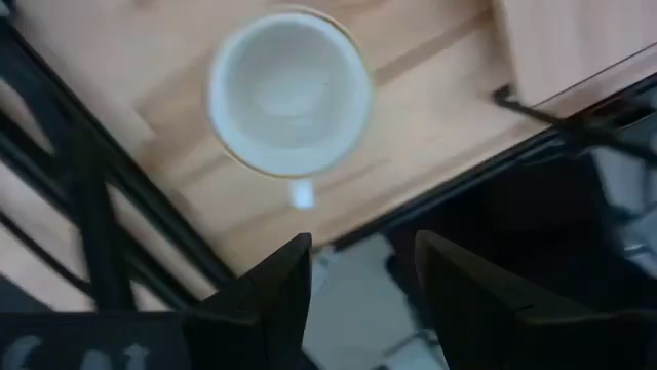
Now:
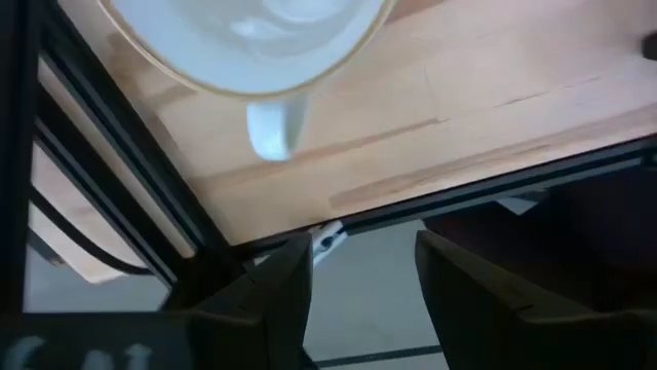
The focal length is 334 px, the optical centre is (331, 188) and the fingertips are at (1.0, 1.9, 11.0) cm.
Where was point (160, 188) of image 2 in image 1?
[190, 247]
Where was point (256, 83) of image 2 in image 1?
[294, 167]
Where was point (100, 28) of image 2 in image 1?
[135, 137]
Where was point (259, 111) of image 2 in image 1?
[297, 184]
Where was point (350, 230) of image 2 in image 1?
[340, 249]
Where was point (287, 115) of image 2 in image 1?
[314, 182]
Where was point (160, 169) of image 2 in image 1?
[187, 232]
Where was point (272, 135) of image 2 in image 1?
[303, 196]
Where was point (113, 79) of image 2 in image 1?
[145, 171]
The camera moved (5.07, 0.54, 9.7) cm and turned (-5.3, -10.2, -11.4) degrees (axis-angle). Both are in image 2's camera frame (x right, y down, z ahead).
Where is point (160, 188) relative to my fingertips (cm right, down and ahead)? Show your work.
Same point in image 1: (190, 247)
Lens distortion: small
Without the rotation = (190, 247) rotated by (5.3, 10.2, 11.4) degrees = (251, 192)
Disparity in x = 251 − 160 = 91 px
Pixels from centre = 251 − 331 = -80 px
Depth = (focal length × move right − pixels from centre × move ahead) / disparity = (334 × 5.07 − (-80) × 9.7) / 91 = (1693.38 − (-776)) / 91 = 2469.38 / 91 = 27.1 cm
Right of the camera = (x − centre x) × depth / focal length = (160 − 331) × 27.1 / 334 = -13.9 cm
Down from the camera = (y − centre y) × depth / focal length = (188 − 188) × 27.1 / 334 = 0.0 cm
From the fingertips = (right, down, depth) − fingertips = (-13.9, 0.0, 27.1) − (1.0, 1.9, 11.0) = (-14.9, -1.9, 16.1) cm
Between the fingers? no
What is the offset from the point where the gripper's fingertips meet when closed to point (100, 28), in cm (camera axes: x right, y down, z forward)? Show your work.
Same point in image 1: (135, 137)
Lens distortion: small
Without the rotation = (135, 137) rotated by (5.3, 10.2, 11.4) degrees = (220, 80)
Disparity in x = 220 − 100 = 120 px
Pixels from centre = 220 − 331 = -111 px
Depth = (focal length × move right − pixels from centre × move ahead) / disparity = (334 × 5.07 − (-111) × 9.7) / 120 = (1693.38 − (-1076.7)) / 120 = 2770.08 / 120 = 23.1 cm
Right of the camera ≈ -16.3 cm
Down from the camera ≈ -11.3 cm
From the fingertips = (right, down, depth) − fingertips = (-16.3, -11.3, 23.1) − (1.0, 1.9, 11.0) = (-17.3, -13.2, 12.1) cm
Between the fingers? no
